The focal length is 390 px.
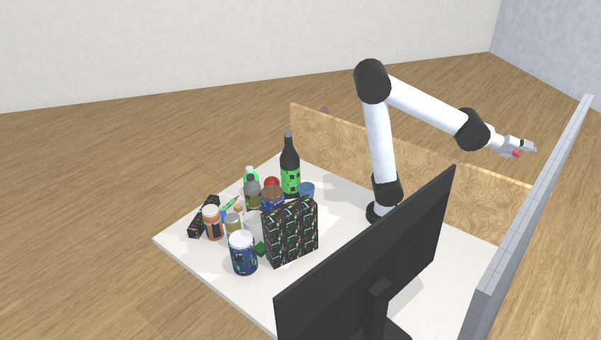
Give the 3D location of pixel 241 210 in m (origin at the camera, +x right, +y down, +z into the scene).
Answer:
(-0.229, 0.158, 1.522)

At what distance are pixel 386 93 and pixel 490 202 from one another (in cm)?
58.8

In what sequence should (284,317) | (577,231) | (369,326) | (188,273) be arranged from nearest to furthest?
(284,317) < (369,326) < (188,273) < (577,231)

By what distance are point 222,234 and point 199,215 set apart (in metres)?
0.122

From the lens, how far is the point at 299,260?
1.317m

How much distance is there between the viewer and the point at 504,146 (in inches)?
49.39

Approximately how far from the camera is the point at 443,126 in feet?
3.905

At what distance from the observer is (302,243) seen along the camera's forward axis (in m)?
1.294

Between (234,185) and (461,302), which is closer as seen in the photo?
(461,302)

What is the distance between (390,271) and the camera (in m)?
0.930

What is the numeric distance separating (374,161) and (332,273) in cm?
62.7

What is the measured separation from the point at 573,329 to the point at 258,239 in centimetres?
145.8

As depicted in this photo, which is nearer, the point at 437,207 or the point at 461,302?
the point at 437,207

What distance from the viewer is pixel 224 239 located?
140.9cm

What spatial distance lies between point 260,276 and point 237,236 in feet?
0.522

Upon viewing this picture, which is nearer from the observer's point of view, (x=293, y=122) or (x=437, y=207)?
(x=437, y=207)

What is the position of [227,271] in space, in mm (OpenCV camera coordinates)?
(-241, 334, 1290)

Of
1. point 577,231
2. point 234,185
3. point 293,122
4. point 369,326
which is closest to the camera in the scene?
point 369,326

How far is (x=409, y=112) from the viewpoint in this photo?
1.177 metres

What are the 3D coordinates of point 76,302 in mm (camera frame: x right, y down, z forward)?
(-1096, 651, 1927)

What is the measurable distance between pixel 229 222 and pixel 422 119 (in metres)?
0.688

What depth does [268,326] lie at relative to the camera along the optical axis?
112.4 cm

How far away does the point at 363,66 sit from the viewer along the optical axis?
113.4 cm
